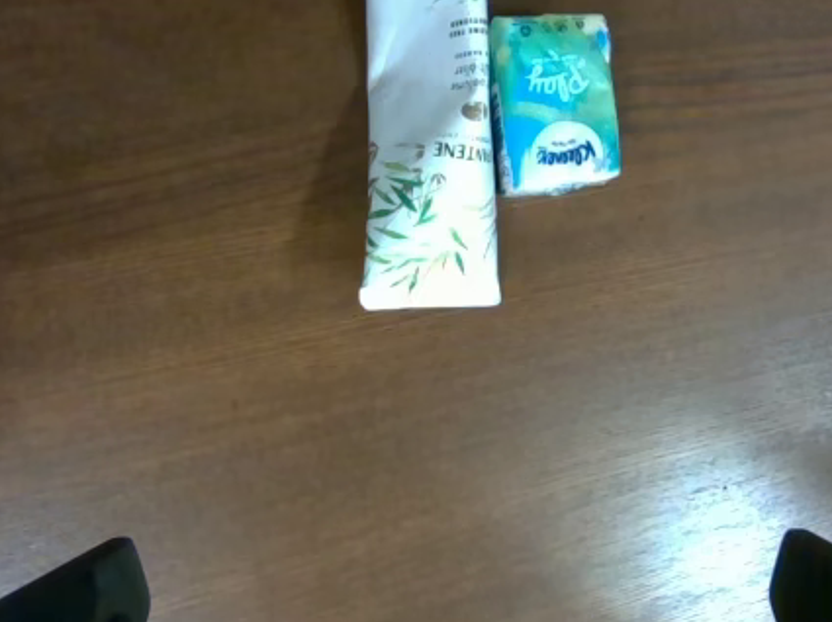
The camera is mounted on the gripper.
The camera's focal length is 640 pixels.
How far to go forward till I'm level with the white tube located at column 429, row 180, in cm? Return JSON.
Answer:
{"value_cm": 19.5}
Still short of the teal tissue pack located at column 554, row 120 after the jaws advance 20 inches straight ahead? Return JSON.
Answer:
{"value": false}
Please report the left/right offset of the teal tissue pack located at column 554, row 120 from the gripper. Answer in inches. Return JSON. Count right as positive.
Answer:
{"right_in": 1.6}
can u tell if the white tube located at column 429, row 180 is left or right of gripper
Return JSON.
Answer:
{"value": "left"}
